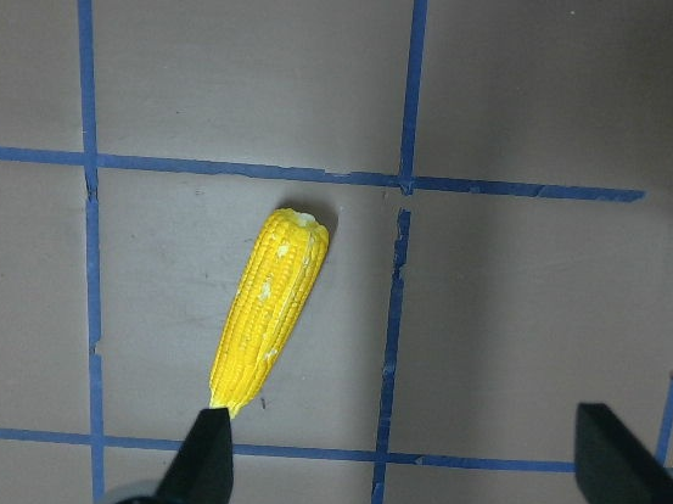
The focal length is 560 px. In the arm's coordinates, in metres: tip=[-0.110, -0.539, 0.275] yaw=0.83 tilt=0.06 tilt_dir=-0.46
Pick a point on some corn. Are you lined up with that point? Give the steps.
Corn: at (291, 247)
Going straight down, the gripper lands at: (367, 228)
Error right in the picture ≈ -0.055 m
Error up in the picture ≈ -0.003 m
Picture right, in the arm's axes = (cos(yaw), sin(yaw)) = (cos(0.83), sin(0.83)) = (0.675, 0.738)
Picture up, in the arm's axes = (-sin(yaw), cos(yaw)) = (-0.738, 0.675)
Move = error right × picture right + error up × picture up = -0.055 × (0.675, 0.738) + (-0.003) × (-0.738, 0.675) = (-0.035, -0.043) m
New position = tip + move = (-0.110, -0.539) + (-0.035, -0.043) = (-0.145, -0.582) m
Length of the move = √((-0.035)² + (-0.043)²) = 0.055 m
Lined up (within 0.02 m)? 0.055 ≥ 0.02, so no
